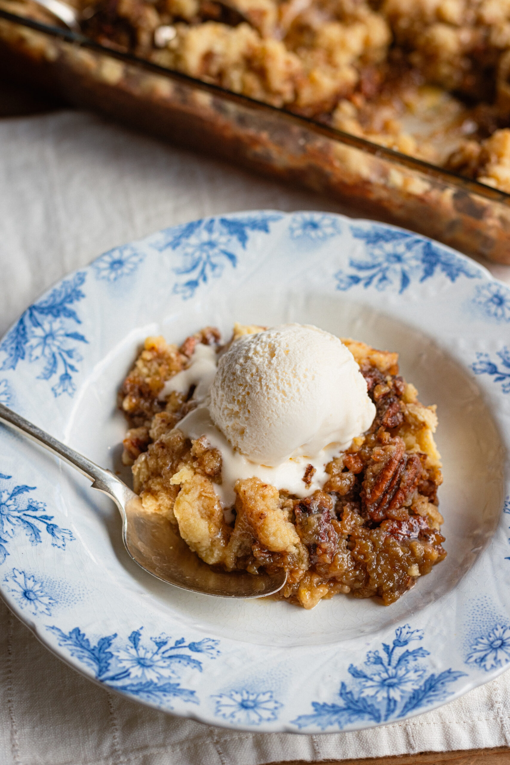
depth of the dessert portion on plate
=> 355 mm
Quick one: depth of the pecan piece @ [383, 478]?
=> 349 mm
For point [5, 278] and point [412, 623], which is farther from the camera?
=> point [5, 278]
